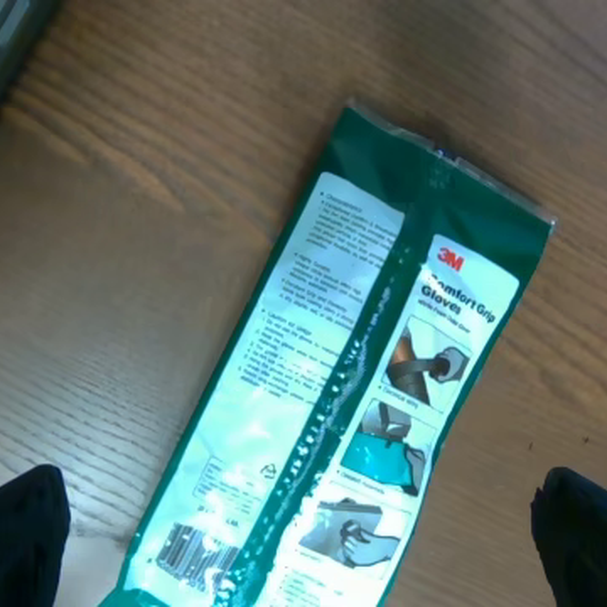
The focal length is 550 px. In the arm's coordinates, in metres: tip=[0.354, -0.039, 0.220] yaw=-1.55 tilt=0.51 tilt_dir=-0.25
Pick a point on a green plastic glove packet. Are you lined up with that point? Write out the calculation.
Green plastic glove packet: at (277, 528)
Spot straight below the gripper: (241, 380)
Gap right in the picture ≈ 0.019 m
Gap up in the picture ≈ -0.075 m
Picture right, in the arm's axes = (cos(yaw), sin(yaw)) = (cos(-1.55), sin(-1.55)) = (0.021, -1.000)
Picture up, in the arm's axes = (-sin(yaw), cos(yaw)) = (1.000, 0.021)
Move = gap right × picture right + gap up × picture up = 0.019 × (0.021, -1.000) + (-0.075) × (1.000, 0.021) = (-0.075, -0.021) m
Target = tip + move = (0.354, -0.039) + (-0.075, -0.021) = (0.279, -0.060) m
Length of the move = √((-0.075)² + (-0.021)²) = 0.078 m
Lined up (within 0.02 m)? 0.078 ≥ 0.02, so no
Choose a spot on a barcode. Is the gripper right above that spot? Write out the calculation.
Barcode: at (198, 557)
Spot straight below the gripper: (241, 380)
Gap right in the picture ≈ -0.021 m
Gap up in the picture ≈ -0.092 m
Picture right, in the arm's axes = (cos(yaw), sin(yaw)) = (cos(-1.55), sin(-1.55)) = (0.021, -1.000)
Picture up, in the arm's axes = (-sin(yaw), cos(yaw)) = (1.000, 0.021)
Move = gap right × picture right + gap up × picture up = -0.021 × (0.021, -1.000) + (-0.092) × (1.000, 0.021) = (-0.092, 0.019) m
Target = tip + move = (0.354, -0.039) + (-0.092, 0.019) = (0.262, -0.020) m
Length of the move = √((-0.092)² + 0.019²) = 0.094 m
Lined up (within 0.02 m)? 0.094 ≥ 0.02, so no
